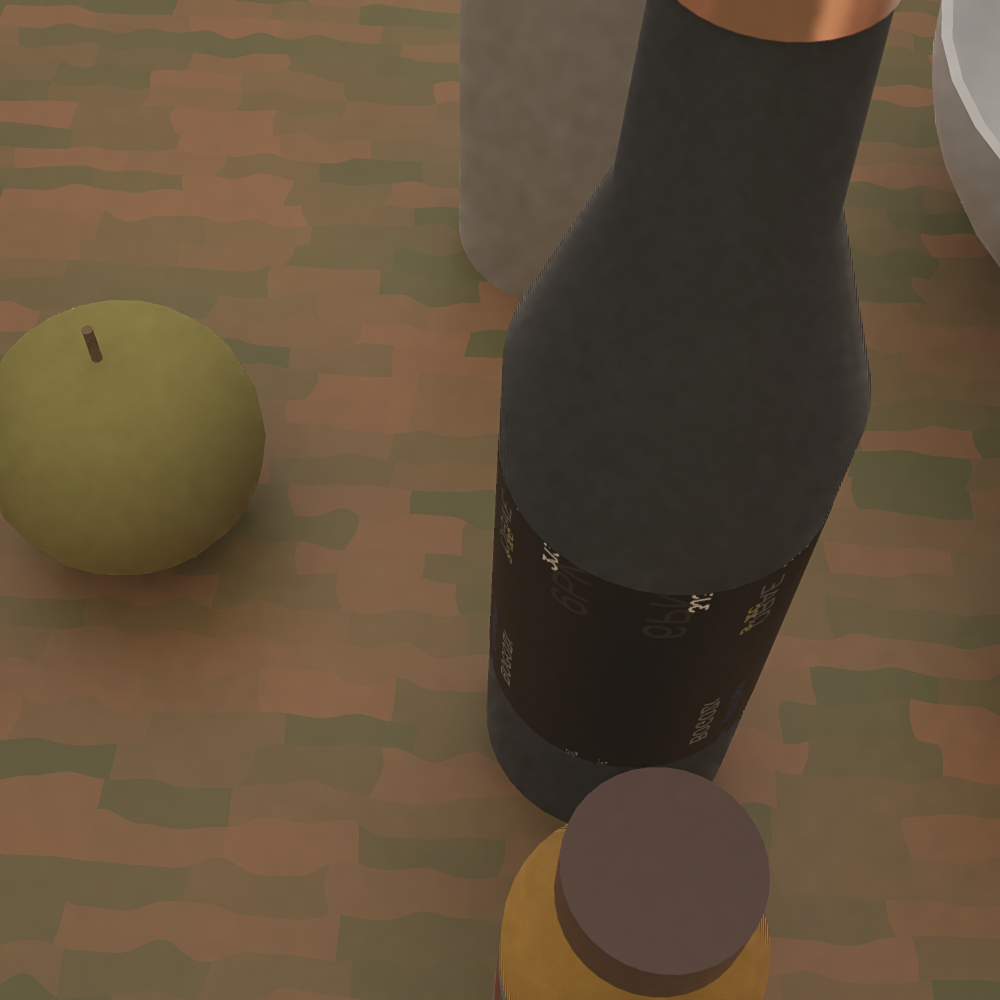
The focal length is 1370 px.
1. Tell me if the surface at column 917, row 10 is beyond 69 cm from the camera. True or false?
False
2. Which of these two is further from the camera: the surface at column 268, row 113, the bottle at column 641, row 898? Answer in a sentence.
That would be the surface at column 268, row 113.
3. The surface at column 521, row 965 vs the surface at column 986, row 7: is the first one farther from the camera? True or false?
False
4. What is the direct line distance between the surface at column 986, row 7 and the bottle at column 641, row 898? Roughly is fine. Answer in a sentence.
I get 33 cm.
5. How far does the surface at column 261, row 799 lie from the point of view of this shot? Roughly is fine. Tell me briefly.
Roughly 32 cm from the viewpoint.
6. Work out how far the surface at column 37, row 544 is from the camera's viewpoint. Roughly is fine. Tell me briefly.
Around 33 cm.
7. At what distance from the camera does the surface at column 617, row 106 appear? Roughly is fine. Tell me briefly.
About 35 cm.
